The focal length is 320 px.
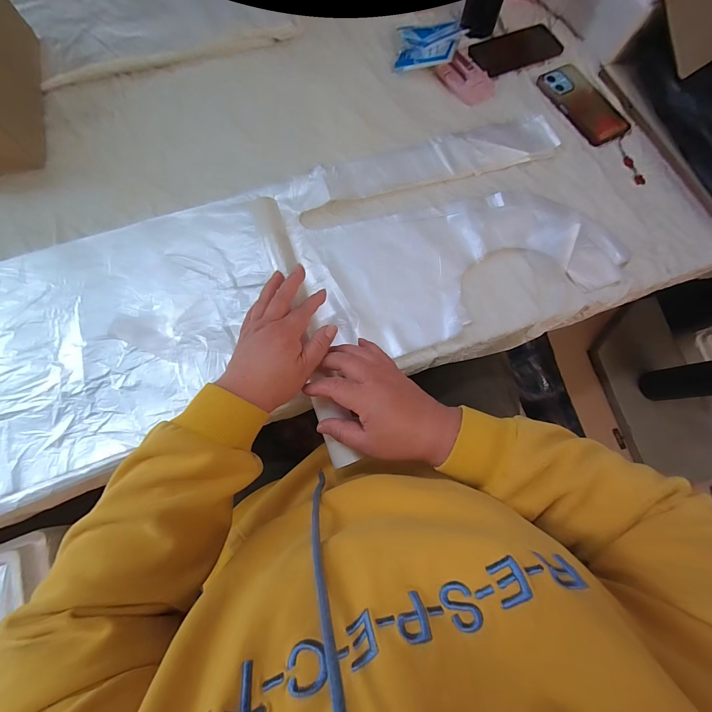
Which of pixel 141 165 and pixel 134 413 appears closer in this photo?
pixel 134 413

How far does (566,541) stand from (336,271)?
37.9cm

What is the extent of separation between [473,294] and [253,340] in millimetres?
297

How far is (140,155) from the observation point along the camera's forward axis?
0.48 meters

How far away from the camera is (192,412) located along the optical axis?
292 mm

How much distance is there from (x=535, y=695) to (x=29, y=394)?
0.54 metres

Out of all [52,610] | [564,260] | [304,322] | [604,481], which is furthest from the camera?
[564,260]

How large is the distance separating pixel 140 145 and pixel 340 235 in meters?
0.34

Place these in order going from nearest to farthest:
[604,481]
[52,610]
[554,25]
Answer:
[52,610] → [604,481] → [554,25]

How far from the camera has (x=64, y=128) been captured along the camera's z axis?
478 millimetres

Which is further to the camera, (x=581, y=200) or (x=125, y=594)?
(x=581, y=200)

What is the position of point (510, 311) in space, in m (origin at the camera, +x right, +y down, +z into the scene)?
(0.210, -0.061, 0.433)

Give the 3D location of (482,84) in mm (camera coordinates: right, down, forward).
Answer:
(205, -441, 518)

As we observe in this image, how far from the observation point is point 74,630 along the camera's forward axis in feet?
0.66

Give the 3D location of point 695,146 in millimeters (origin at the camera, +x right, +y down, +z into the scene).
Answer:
(488, -301, 457)

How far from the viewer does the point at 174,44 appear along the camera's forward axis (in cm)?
51.7

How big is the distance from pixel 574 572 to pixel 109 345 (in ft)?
1.64

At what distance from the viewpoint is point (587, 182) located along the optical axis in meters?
0.48

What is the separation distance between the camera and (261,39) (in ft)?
1.77

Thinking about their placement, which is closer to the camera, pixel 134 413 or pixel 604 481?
pixel 604 481

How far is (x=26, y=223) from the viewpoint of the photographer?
1.459ft

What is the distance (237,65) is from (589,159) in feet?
1.93

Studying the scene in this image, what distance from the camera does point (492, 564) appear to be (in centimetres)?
19.0
